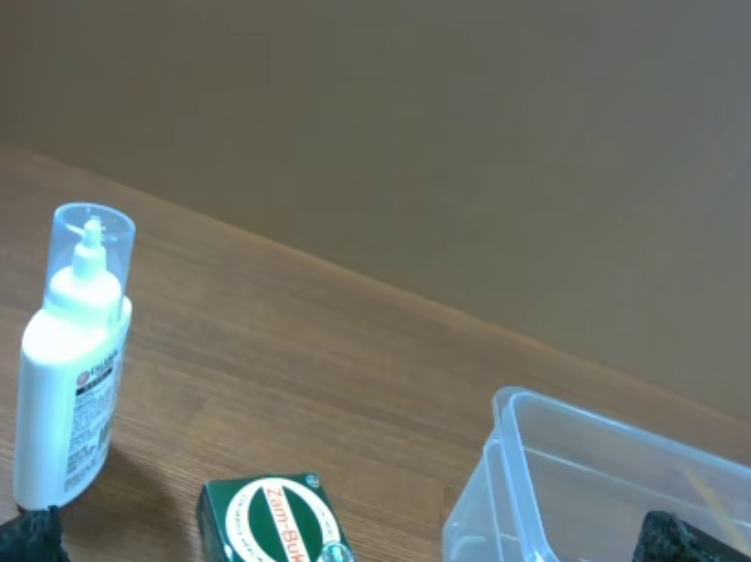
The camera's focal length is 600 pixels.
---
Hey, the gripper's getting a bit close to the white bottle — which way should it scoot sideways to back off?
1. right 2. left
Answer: 1
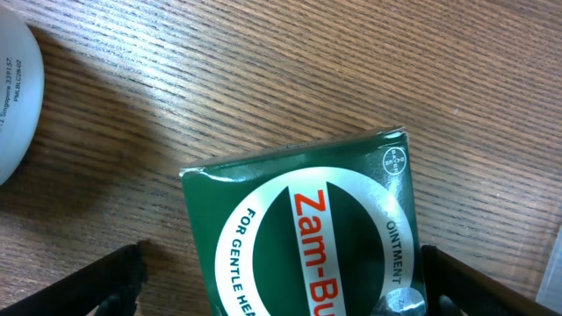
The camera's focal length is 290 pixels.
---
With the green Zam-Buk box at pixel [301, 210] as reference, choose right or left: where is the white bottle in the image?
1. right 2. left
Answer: 2
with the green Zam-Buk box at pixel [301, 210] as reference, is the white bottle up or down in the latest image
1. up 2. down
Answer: 1
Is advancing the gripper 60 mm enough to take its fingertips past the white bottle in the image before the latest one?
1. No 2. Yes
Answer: 1
